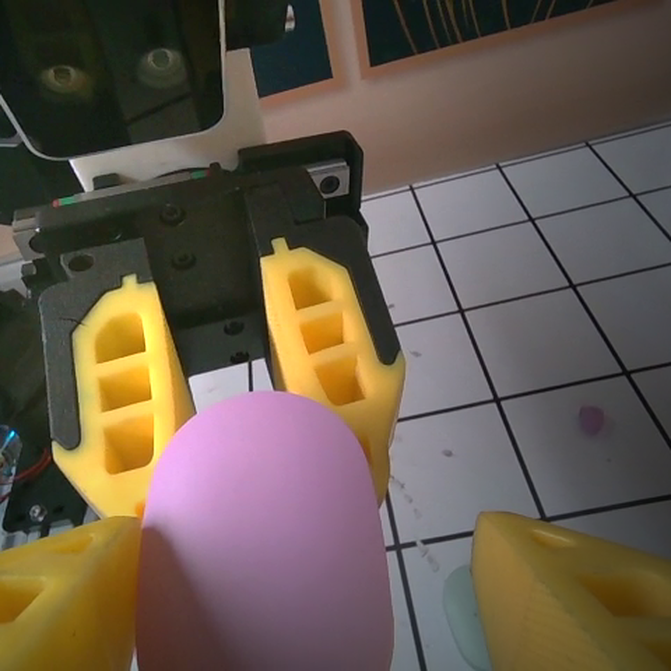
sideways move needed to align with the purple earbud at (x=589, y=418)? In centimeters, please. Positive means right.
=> +21
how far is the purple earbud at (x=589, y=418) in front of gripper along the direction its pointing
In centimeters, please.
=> 27
